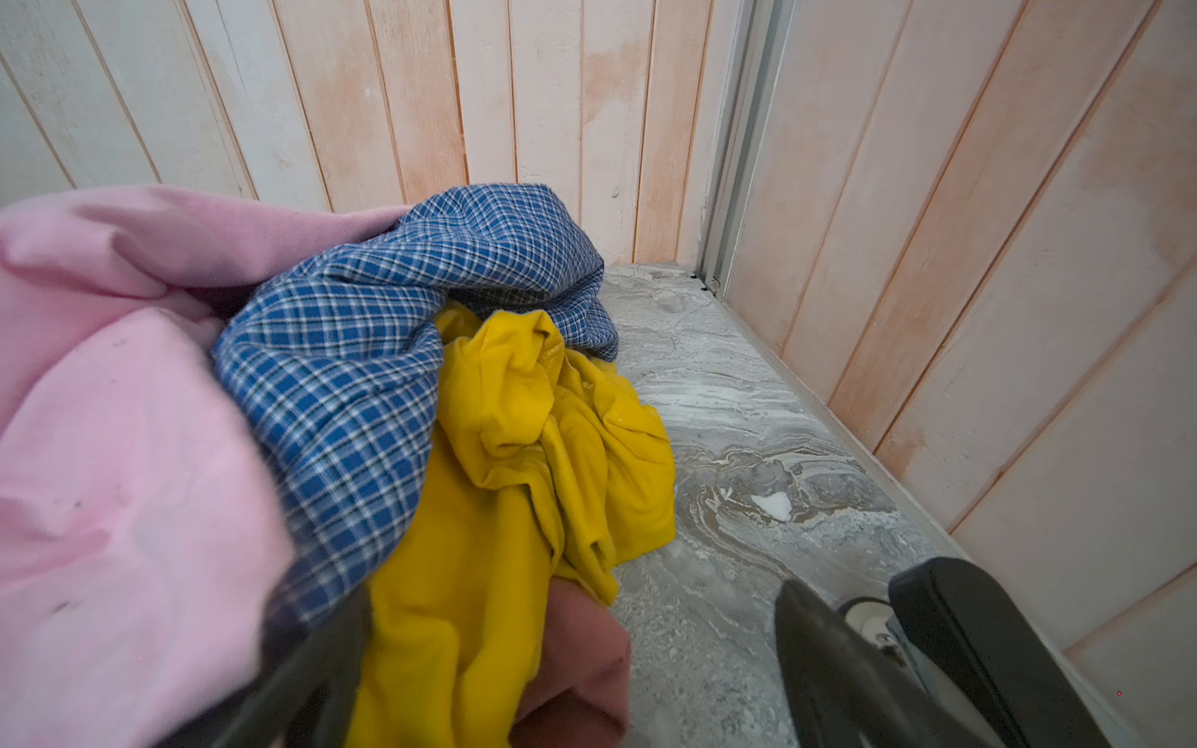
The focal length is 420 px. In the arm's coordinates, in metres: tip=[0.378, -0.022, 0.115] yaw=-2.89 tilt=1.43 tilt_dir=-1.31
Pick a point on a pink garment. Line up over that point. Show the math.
Pink garment: at (575, 694)
Going straight down, the gripper lands at: (573, 740)
Error right in the image: about 0.001 m
Error up in the image: about 0.010 m
Image right, in the arm's axes = (cos(yaw), sin(yaw)) = (cos(-2.89), sin(-2.89)) = (-0.969, -0.249)
Image up, in the arm's axes = (-sin(yaw), cos(yaw)) = (0.249, -0.969)
Move = error right * image right + error up * image up = 0.001 * (-0.969, -0.249) + 0.010 * (0.249, -0.969) = (0.002, -0.010) m
New position = tip + move = (0.378, -0.022) + (0.002, -0.010) = (0.380, -0.032) m
Distance to move = sqrt(0.002^2 + (-0.010)^2) = 0.010 m
Lined up to begin with (within 0.02 m)? 0.010 < 0.02, so yes
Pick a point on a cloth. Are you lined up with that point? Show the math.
Cloth: at (330, 349)
Going straight down, the gripper lands at: (573, 740)
Error right in the image: about -0.070 m
Error up in the image: about 0.056 m
Image right, in the arm's axes = (cos(yaw), sin(yaw)) = (cos(-2.89), sin(-2.89)) = (-0.969, -0.249)
Image up, in the arm's axes = (-sin(yaw), cos(yaw)) = (0.249, -0.969)
Move = error right * image right + error up * image up = -0.070 * (-0.969, -0.249) + 0.056 * (0.249, -0.969) = (0.082, -0.037) m
New position = tip + move = (0.378, -0.022) + (0.082, -0.037) = (0.460, -0.059) m
Distance to move = sqrt(0.082^2 + (-0.037)^2) = 0.090 m
Lined up (within 0.02 m)? 0.090 >= 0.02, so no
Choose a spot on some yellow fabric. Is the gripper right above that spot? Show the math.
Yellow fabric: at (546, 497)
Going straight down, the gripper lands at: (573, 740)
Error right in the image: about -0.010 m
Error up in the image: about 0.056 m
Image right, in the arm's axes = (cos(yaw), sin(yaw)) = (cos(-2.89), sin(-2.89)) = (-0.969, -0.249)
Image up, in the arm's axes = (-sin(yaw), cos(yaw)) = (0.249, -0.969)
Move = error right * image right + error up * image up = -0.010 * (-0.969, -0.249) + 0.056 * (0.249, -0.969) = (0.024, -0.052) m
New position = tip + move = (0.378, -0.022) + (0.024, -0.052) = (0.402, -0.074) m
Distance to move = sqrt(0.024^2 + (-0.052)^2) = 0.057 m
Lined up (within 0.02 m)? 0.057 >= 0.02, so no
